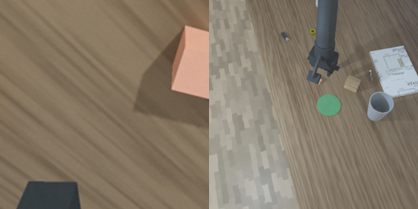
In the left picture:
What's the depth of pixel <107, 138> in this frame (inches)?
That's 7.0in.
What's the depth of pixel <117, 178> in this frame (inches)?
That's 7.5in.
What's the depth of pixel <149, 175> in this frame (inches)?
That's 7.3in.
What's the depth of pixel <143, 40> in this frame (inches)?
That's 6.0in.
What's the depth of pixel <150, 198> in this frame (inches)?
That's 7.6in.
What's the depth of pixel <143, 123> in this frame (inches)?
That's 6.7in.
